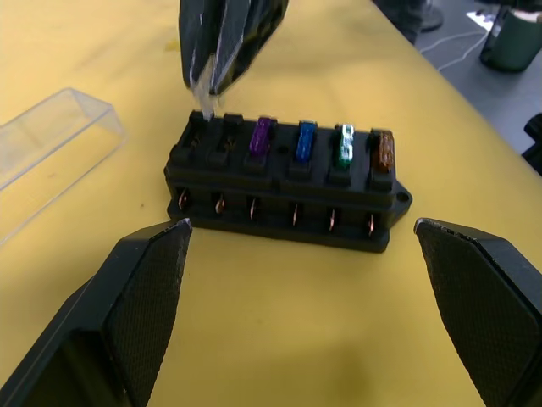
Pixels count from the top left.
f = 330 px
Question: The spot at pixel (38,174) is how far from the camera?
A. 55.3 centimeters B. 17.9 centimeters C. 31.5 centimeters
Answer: B

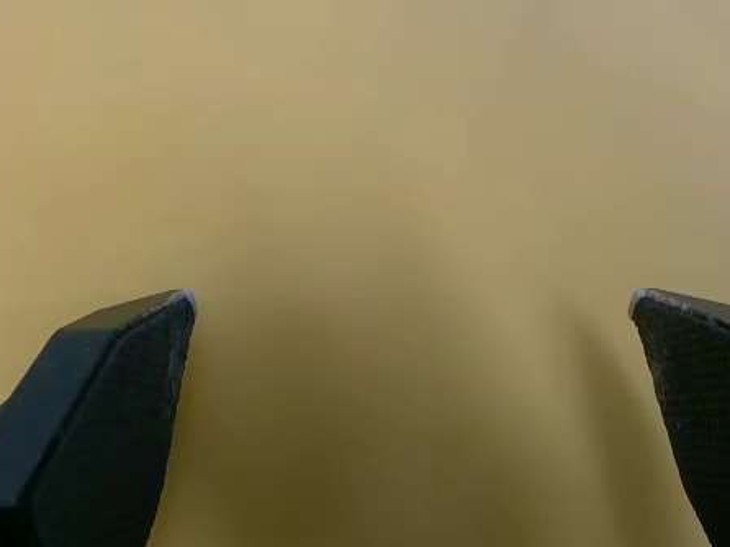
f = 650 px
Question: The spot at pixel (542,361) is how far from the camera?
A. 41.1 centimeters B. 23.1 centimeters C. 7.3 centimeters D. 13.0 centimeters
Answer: D

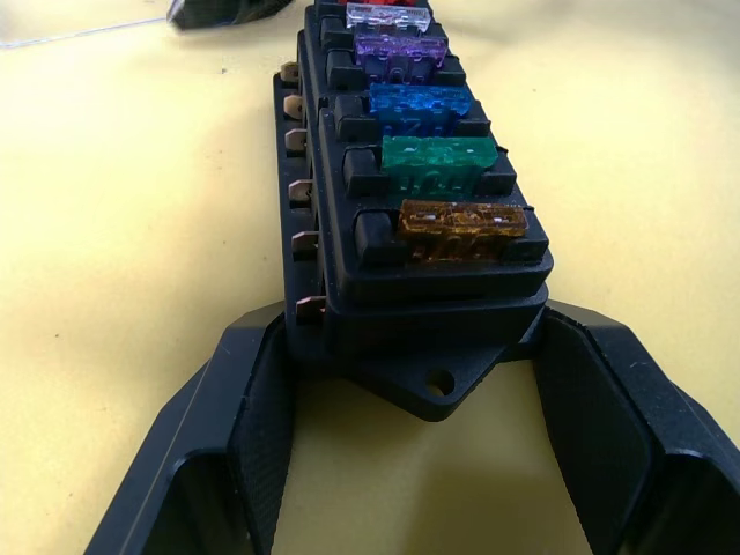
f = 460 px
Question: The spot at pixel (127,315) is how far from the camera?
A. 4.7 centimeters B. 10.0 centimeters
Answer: B

